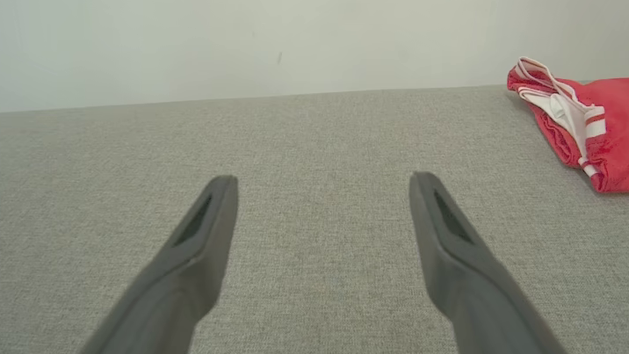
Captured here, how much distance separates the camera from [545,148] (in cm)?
32.0

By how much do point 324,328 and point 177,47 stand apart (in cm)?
55.2

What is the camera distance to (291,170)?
32.4cm

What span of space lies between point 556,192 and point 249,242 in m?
0.20

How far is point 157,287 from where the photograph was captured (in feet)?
0.26

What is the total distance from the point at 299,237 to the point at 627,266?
0.601 feet

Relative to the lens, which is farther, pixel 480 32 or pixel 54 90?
pixel 54 90

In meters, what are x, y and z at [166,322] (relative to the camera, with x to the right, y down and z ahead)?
(-0.025, 0.025, 0.074)

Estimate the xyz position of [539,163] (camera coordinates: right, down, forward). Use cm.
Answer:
(16.4, -1.0, 30.3)

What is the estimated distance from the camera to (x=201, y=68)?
0.66m

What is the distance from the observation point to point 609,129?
280 mm

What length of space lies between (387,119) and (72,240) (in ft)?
0.87

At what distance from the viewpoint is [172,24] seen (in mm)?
631

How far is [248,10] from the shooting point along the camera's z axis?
607mm

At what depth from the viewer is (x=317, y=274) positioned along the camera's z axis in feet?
0.78

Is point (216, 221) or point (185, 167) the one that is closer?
point (216, 221)

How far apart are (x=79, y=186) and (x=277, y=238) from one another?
0.18m

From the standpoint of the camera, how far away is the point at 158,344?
71 millimetres

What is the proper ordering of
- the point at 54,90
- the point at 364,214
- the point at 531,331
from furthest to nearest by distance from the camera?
1. the point at 54,90
2. the point at 364,214
3. the point at 531,331

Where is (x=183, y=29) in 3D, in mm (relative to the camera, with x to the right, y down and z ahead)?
(-190, -215, 633)

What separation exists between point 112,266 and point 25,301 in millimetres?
48

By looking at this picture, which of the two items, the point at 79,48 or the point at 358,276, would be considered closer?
the point at 358,276

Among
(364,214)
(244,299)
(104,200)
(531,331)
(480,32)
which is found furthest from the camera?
(480,32)
